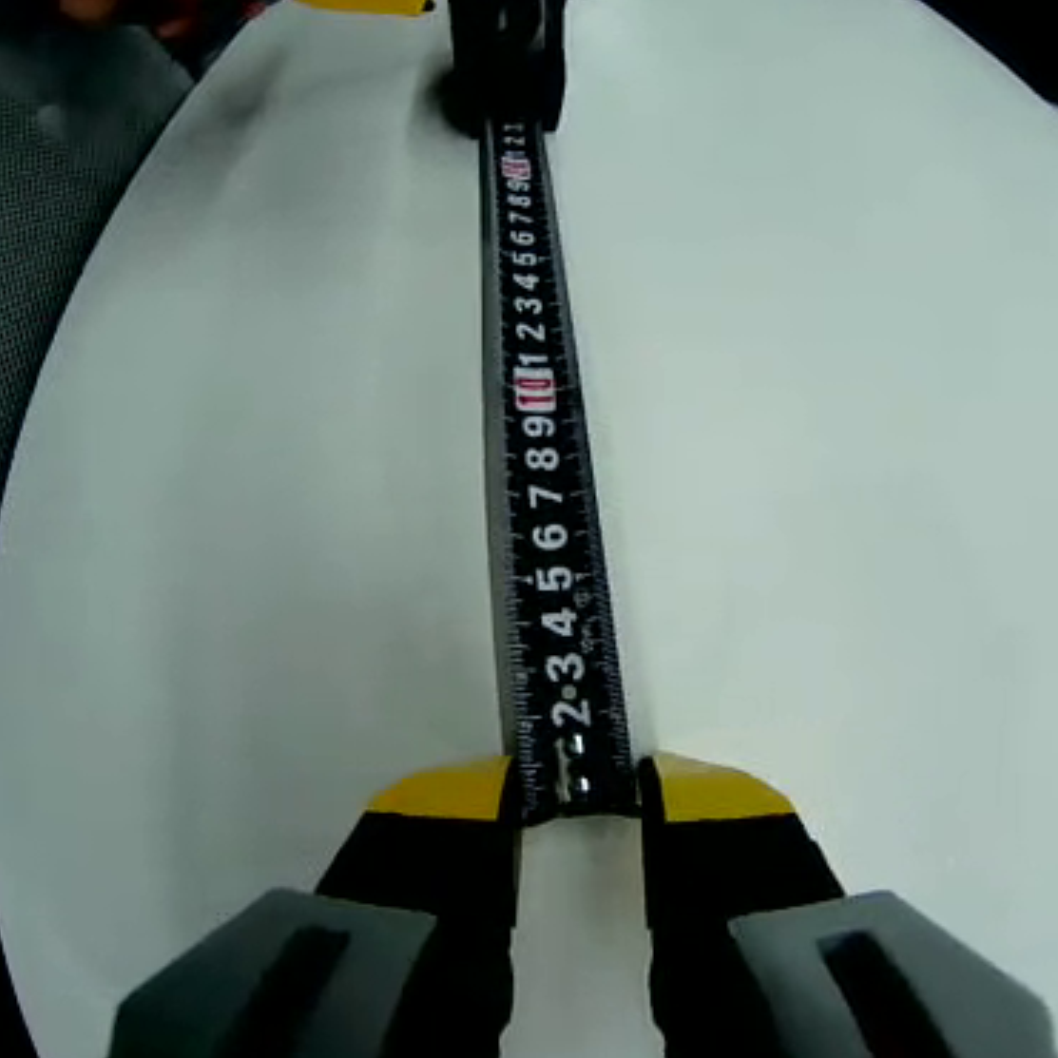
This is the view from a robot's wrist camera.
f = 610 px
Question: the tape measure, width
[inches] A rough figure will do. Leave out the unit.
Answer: 1

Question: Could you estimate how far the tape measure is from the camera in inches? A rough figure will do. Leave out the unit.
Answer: 5

